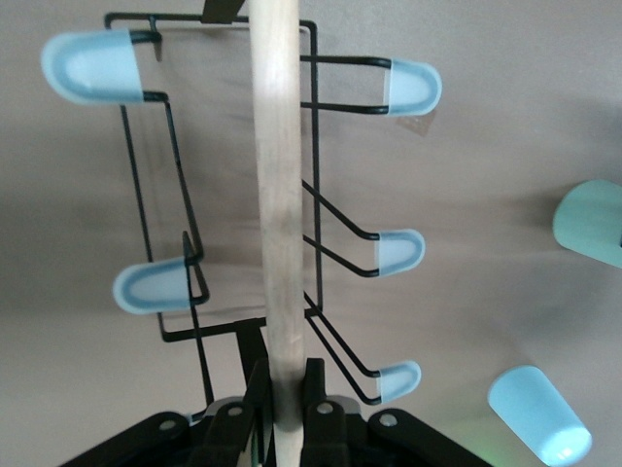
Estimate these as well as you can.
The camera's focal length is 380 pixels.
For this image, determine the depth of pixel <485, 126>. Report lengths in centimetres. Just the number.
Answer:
32.7
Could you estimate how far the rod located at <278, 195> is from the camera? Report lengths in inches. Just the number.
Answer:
4.5
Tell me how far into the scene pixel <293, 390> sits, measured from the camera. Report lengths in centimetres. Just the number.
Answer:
13.9
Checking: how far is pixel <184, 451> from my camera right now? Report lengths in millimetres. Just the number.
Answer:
107
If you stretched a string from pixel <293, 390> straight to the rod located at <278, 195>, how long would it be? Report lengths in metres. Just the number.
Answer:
0.073
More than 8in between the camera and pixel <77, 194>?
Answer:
yes
